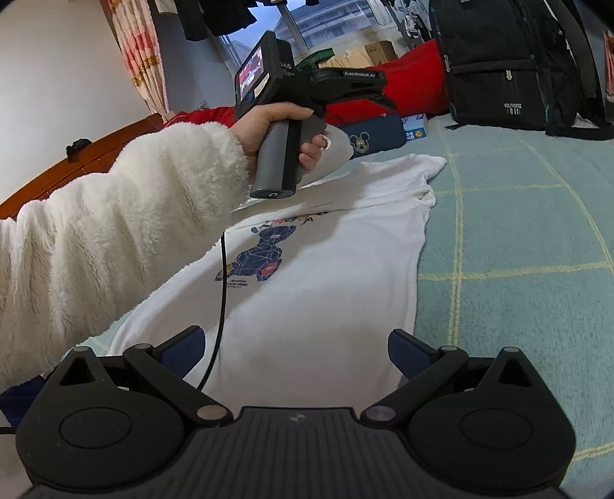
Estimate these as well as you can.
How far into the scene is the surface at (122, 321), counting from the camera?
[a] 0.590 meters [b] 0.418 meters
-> b
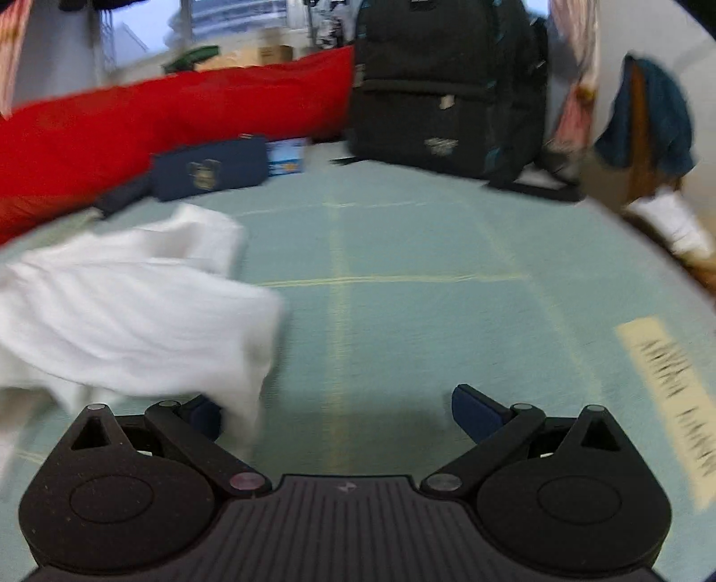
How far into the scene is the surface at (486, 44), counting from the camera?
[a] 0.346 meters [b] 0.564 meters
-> a
